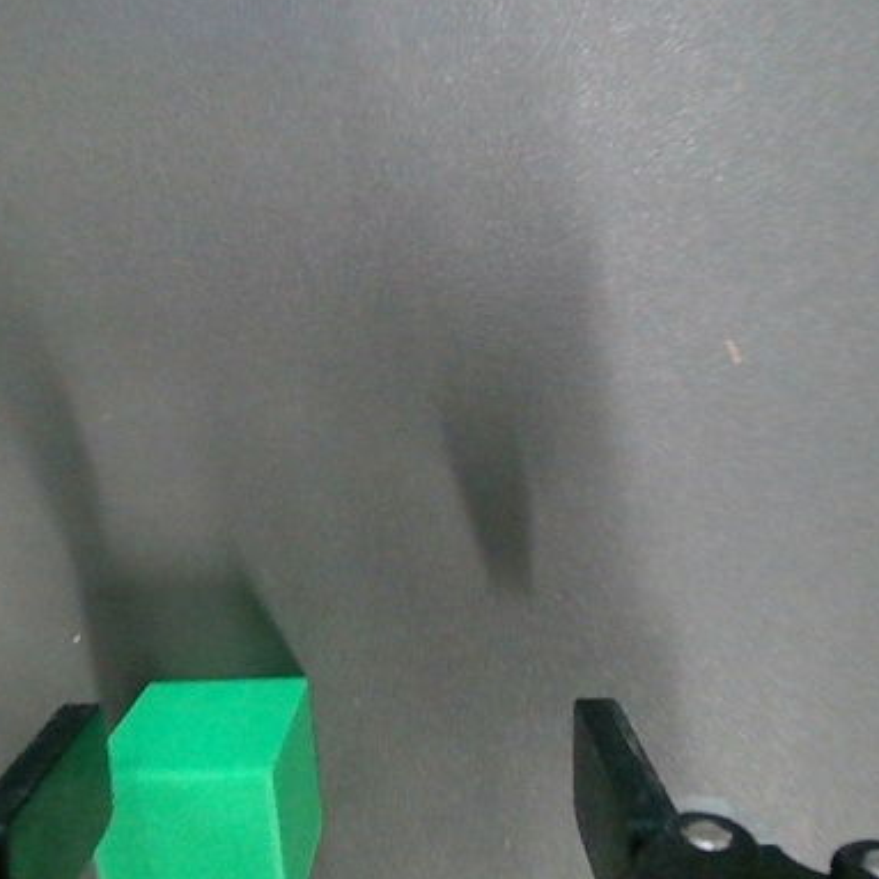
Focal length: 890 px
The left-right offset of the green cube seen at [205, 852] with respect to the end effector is 0.023 m left.
